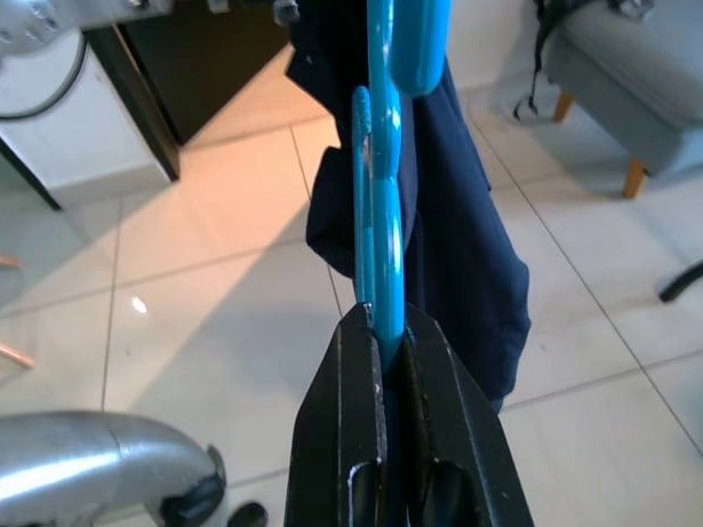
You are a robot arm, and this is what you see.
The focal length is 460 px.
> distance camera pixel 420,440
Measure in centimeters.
The depth is 6.8 centimeters.
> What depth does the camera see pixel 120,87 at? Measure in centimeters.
Close to 109.5 centimeters.
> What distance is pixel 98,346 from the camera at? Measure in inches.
I'd estimate 41.6 inches.
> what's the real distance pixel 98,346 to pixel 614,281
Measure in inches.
Roughly 45.6 inches in a straight line.
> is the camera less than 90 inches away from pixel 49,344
yes
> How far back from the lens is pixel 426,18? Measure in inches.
Depth: 2.7 inches.
